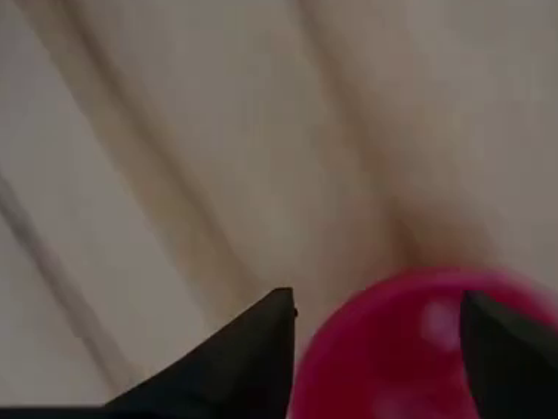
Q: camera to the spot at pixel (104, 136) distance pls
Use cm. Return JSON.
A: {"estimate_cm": 22.4}
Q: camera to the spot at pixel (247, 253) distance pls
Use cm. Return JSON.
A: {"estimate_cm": 23.5}
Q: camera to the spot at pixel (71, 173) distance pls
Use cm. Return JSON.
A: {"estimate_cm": 22.8}
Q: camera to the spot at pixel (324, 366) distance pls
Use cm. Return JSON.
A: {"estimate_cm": 22.5}
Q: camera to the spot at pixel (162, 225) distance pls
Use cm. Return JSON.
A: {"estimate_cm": 23.3}
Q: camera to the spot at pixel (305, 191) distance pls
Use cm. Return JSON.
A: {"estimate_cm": 22.8}
